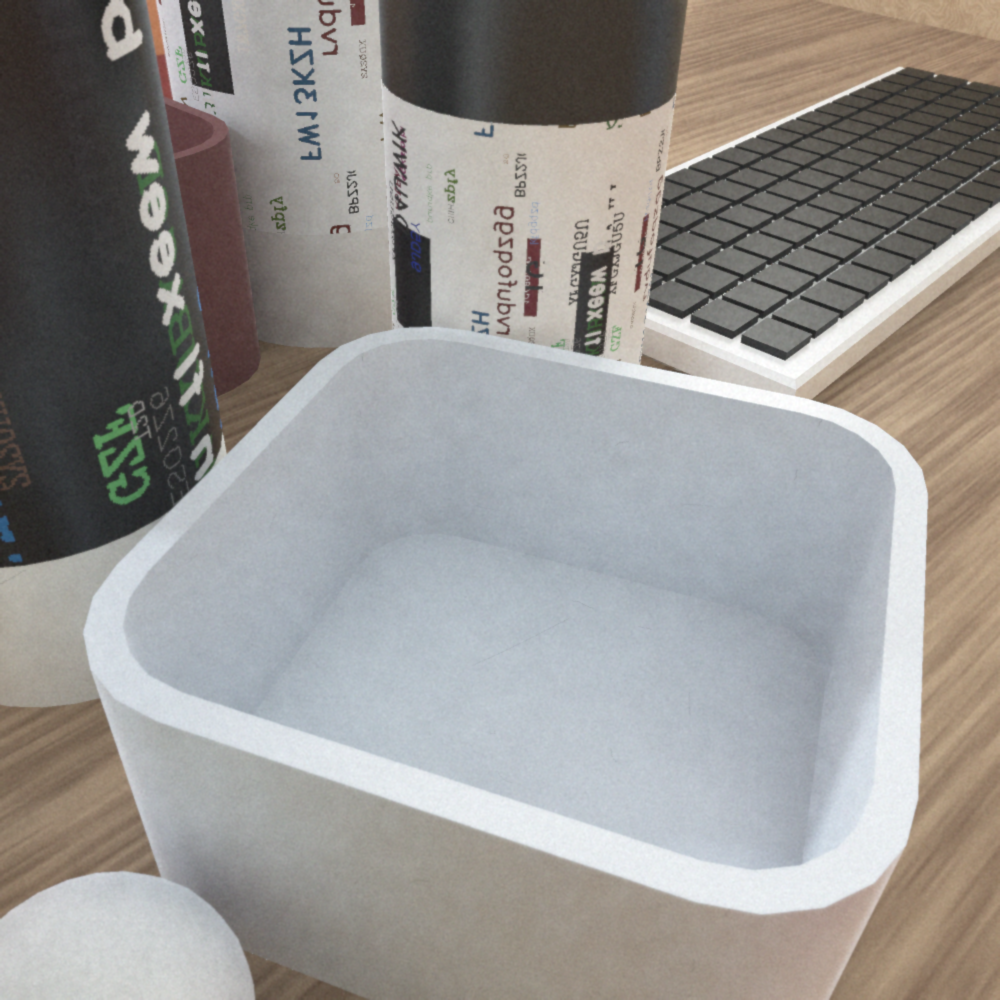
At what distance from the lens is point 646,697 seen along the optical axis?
0.21 meters

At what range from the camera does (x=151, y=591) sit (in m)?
0.16

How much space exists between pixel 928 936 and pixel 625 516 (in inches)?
4.08

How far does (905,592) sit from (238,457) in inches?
4.66

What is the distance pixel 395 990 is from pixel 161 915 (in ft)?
0.14

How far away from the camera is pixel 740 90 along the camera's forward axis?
576 mm

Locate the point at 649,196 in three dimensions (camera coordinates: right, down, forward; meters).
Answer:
(0.033, -0.066, 0.217)

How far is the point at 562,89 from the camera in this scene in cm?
19.0

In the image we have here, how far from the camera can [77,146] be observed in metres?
0.15

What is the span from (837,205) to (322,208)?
0.704 ft

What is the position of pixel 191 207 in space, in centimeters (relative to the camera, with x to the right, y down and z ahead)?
(-8.4, -8.0, 27.2)

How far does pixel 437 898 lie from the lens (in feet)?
0.45

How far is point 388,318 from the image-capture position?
0.34 meters

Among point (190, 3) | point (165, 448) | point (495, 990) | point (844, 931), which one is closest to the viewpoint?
point (844, 931)

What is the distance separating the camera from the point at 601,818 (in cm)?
19.1

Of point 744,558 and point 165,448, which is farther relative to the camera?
point 744,558

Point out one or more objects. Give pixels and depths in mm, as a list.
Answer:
- bin (535,662): 222 mm
